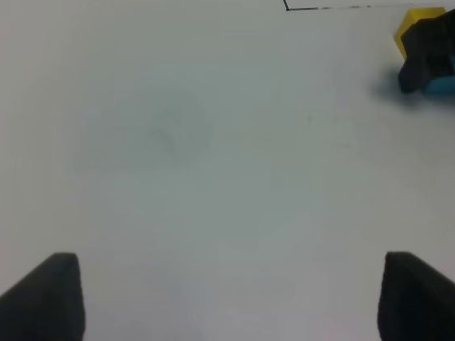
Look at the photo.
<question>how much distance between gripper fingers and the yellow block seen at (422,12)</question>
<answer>45.0 cm</answer>
